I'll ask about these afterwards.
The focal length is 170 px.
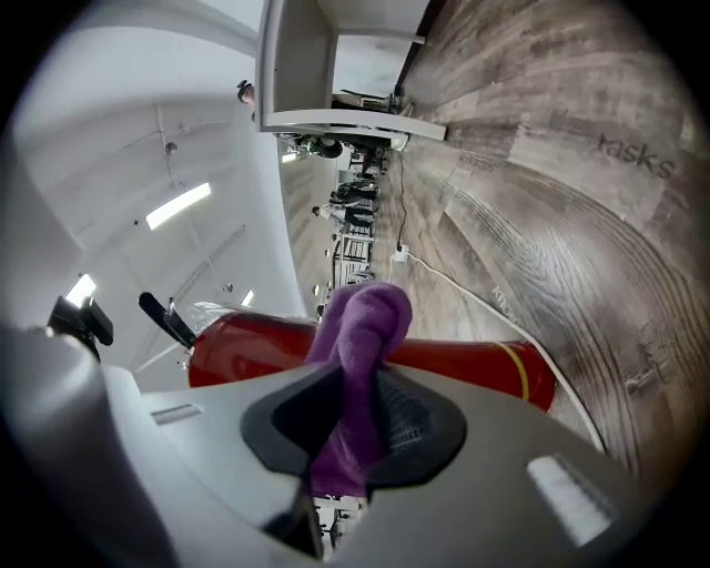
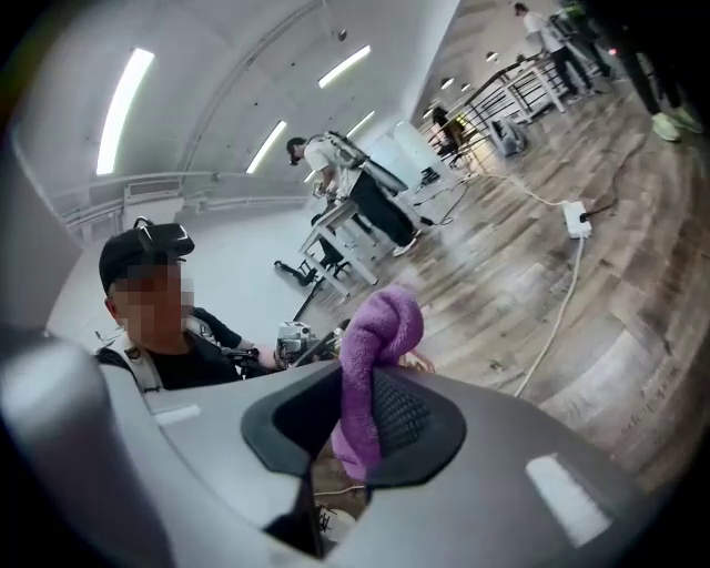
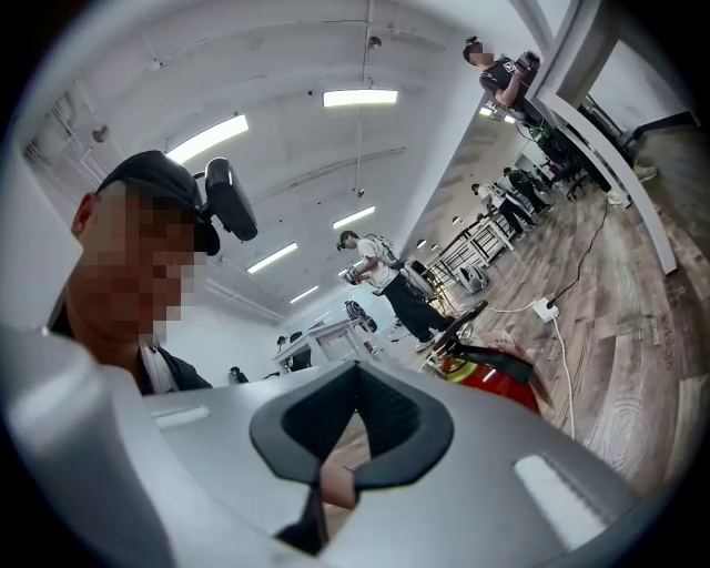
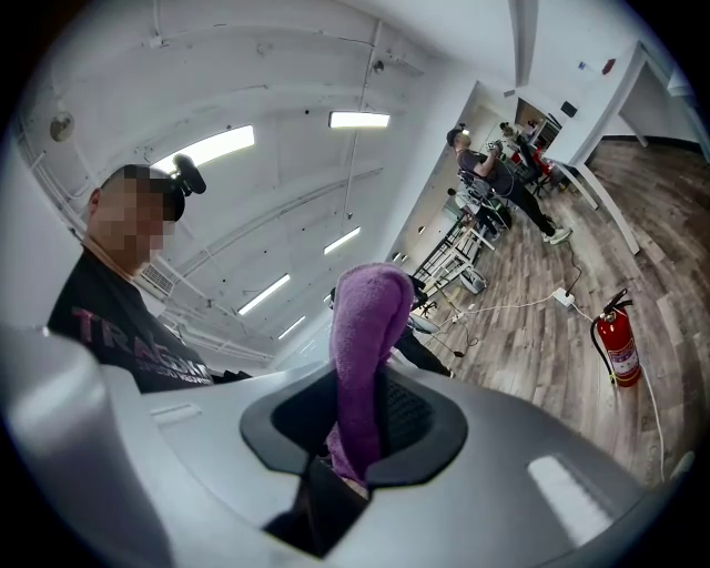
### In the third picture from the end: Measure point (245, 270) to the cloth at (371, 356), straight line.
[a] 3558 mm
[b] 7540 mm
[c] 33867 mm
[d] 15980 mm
[a]

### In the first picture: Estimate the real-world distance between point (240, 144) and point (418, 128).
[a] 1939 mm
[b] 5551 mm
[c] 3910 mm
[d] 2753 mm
[c]

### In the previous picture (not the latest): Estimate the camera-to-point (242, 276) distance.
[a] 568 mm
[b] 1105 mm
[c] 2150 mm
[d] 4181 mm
[d]

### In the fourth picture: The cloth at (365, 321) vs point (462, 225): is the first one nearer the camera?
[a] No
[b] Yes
[b]

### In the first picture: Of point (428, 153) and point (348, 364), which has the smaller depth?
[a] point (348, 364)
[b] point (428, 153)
[a]

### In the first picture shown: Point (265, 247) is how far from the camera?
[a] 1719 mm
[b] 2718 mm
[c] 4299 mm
[c]

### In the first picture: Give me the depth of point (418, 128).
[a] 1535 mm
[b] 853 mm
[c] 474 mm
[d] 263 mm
[c]

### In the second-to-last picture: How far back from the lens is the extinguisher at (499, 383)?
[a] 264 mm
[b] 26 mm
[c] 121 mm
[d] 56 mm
[c]

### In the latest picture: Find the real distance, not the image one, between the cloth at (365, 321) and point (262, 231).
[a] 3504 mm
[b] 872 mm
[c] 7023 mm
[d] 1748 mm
[a]

